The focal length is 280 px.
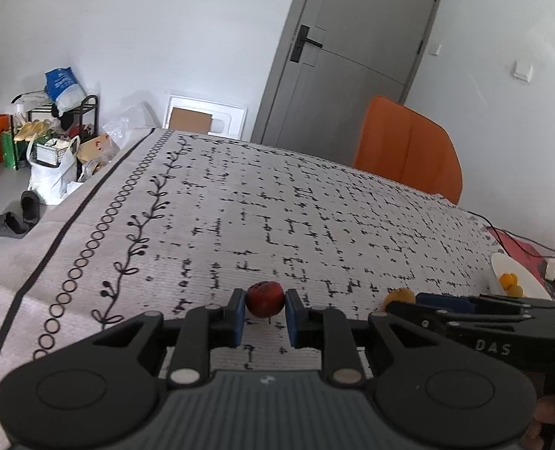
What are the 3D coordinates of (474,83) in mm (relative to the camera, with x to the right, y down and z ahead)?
(992, -711, 990)

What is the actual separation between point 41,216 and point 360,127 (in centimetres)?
196.2

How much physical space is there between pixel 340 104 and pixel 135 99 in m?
1.241

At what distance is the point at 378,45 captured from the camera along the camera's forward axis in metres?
1.343

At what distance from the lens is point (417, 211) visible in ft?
1.367

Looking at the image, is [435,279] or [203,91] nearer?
[435,279]

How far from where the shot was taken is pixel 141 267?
172 millimetres

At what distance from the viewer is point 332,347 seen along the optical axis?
0.240 feet

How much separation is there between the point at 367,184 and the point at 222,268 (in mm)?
334

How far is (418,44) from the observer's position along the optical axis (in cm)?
133.5

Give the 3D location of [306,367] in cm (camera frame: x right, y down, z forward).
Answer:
(1.8, 8.8, 15.4)

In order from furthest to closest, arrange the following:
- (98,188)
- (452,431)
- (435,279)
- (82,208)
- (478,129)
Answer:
(478,129), (435,279), (98,188), (82,208), (452,431)

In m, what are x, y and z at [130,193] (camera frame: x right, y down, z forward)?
(-0.140, -0.031, 0.238)

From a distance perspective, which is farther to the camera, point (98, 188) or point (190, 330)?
point (98, 188)

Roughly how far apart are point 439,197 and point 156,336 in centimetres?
67.2

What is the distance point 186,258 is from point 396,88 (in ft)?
5.937

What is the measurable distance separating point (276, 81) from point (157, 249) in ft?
4.949

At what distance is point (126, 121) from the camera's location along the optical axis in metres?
1.261

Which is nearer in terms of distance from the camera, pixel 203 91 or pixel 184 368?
pixel 184 368

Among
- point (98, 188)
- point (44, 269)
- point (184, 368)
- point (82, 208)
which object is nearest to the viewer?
point (184, 368)

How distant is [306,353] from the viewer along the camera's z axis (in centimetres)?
16.2

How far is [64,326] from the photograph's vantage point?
0.116 meters

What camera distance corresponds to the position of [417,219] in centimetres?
39.4
